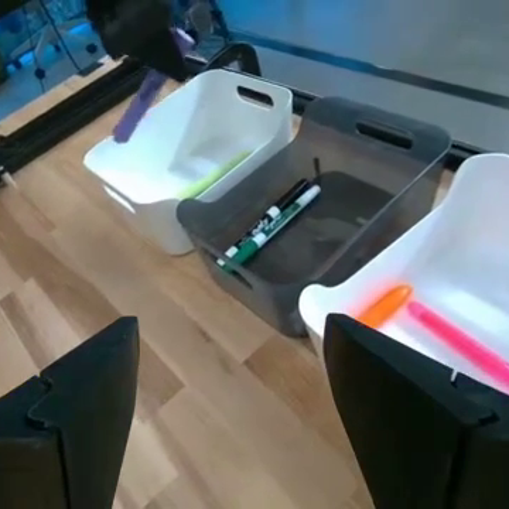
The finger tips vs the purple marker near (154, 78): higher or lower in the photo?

In the photo, the finger tips appear lower than the purple marker near (154, 78).

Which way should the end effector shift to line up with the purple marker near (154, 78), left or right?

To center on the purple marker near (154, 78), the arm must translate left.

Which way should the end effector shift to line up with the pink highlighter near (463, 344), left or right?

To center on the pink highlighter near (463, 344), the arm must translate right.

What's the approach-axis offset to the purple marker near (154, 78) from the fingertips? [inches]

Along the tool axis, the purple marker near (154, 78) sits beyond the tool tip by 14.2in.

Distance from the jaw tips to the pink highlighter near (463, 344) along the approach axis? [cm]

Along the tool axis, the pink highlighter near (463, 344) sits beyond the tool tip by 17.6cm.

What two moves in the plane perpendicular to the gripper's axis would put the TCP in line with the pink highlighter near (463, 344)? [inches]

The alignment correction needed for the pink highlighter near (463, 344) in the gripper frame is 6.9in to the right and 4.4in down.

